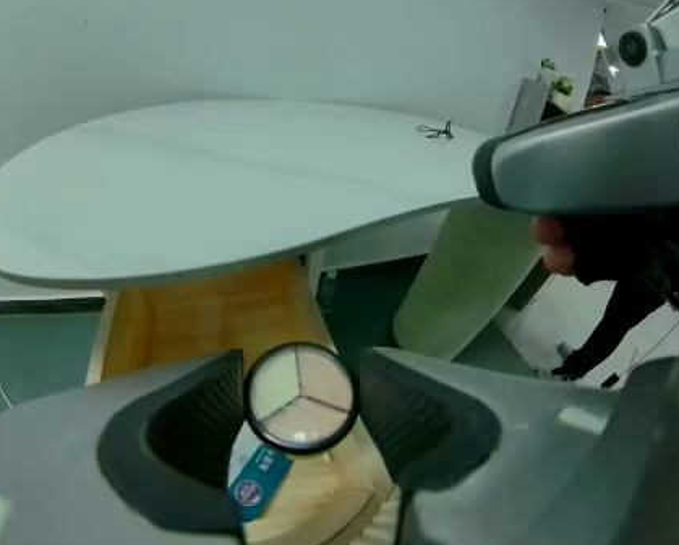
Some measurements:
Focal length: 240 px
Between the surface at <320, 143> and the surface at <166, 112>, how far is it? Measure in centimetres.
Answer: Just about 32.0 cm.
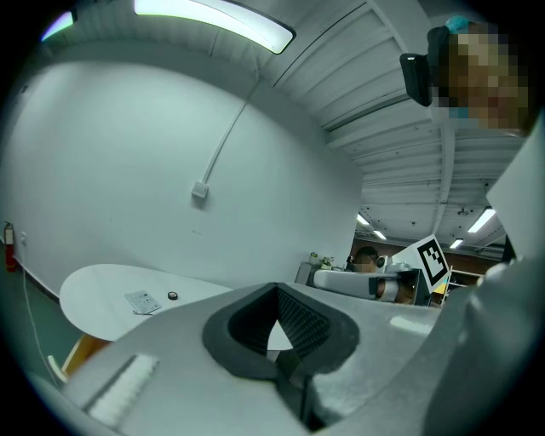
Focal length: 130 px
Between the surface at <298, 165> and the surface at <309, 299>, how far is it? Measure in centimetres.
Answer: Just about 117.6 cm.
